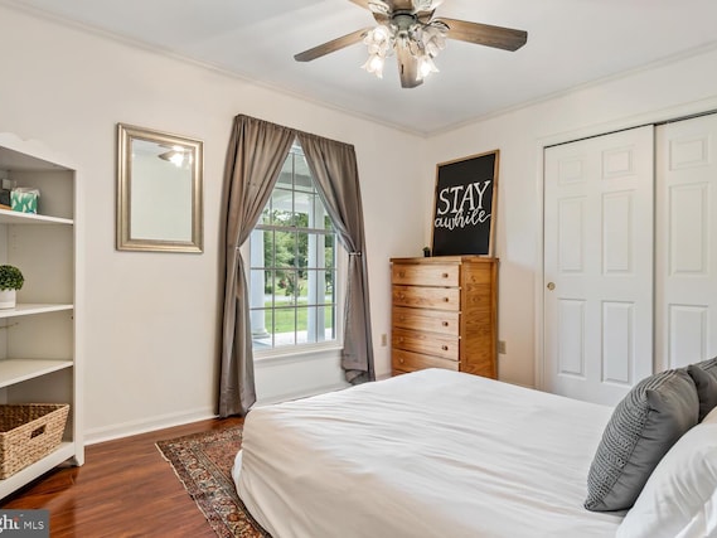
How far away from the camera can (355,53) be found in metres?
2.83

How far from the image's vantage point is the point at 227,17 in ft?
7.97

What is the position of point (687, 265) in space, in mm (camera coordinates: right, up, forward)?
(2214, 26, 2725)

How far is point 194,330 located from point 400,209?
91.0 inches

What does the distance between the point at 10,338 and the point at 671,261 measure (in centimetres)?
413

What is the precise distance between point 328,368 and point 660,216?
2.85 m

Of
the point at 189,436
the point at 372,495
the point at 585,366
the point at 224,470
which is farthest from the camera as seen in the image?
the point at 585,366

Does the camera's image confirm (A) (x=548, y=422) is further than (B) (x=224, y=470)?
No

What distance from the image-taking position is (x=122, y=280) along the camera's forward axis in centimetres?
268

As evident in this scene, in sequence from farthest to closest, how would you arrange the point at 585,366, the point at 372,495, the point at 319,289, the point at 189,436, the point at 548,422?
the point at 319,289, the point at 585,366, the point at 189,436, the point at 548,422, the point at 372,495

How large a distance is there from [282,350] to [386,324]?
44.5 inches

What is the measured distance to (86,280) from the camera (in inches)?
100

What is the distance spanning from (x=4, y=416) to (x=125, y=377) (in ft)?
2.01

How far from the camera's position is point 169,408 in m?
2.85

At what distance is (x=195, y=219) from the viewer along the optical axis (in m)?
2.96

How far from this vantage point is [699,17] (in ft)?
7.66

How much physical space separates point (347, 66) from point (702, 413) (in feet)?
9.30

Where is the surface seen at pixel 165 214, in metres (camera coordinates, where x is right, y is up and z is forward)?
(-1.32, 0.37, 2.85)

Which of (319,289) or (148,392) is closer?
(148,392)

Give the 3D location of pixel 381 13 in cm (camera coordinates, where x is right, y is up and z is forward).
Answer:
(11, 120, 193)

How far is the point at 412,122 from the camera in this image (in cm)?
415

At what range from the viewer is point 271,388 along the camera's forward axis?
3357mm

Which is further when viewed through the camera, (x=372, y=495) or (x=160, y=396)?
(x=160, y=396)
